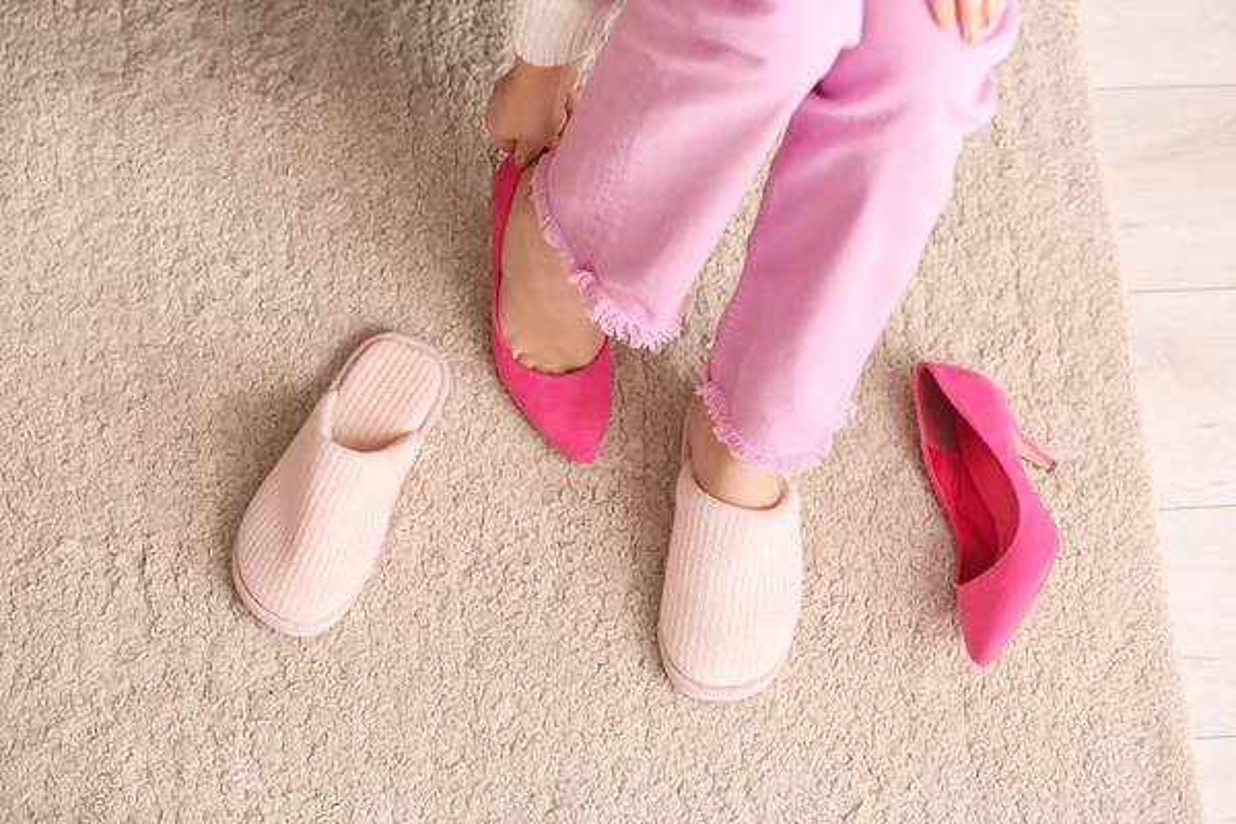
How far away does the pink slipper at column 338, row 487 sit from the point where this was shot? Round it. 136cm.
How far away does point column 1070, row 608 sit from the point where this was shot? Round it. 146cm.
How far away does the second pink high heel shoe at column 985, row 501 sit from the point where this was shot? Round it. 145cm.
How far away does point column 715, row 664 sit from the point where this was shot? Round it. 138cm.
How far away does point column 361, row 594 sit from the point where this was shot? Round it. 140cm.
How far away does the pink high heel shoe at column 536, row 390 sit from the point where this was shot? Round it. 142cm.
